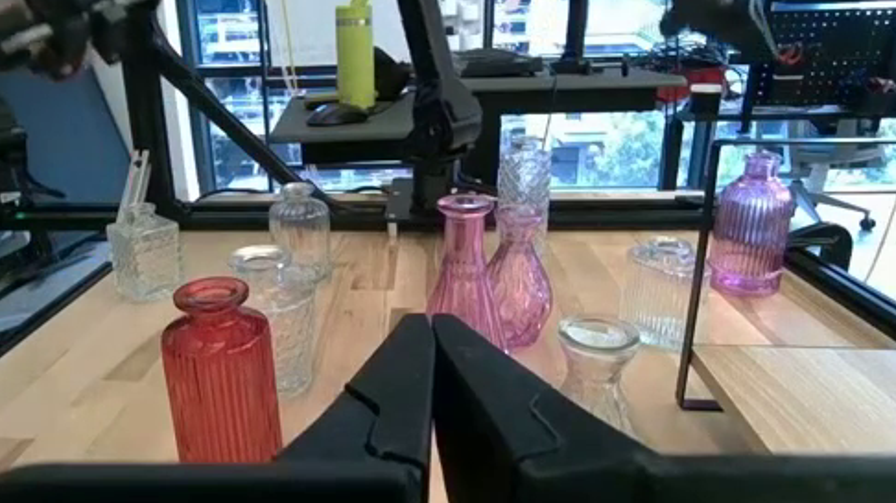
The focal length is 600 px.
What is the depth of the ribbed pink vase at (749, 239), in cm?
56.3
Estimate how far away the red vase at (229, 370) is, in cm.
27.2
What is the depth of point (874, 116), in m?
2.24
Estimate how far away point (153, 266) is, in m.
0.60
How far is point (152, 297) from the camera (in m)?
0.59
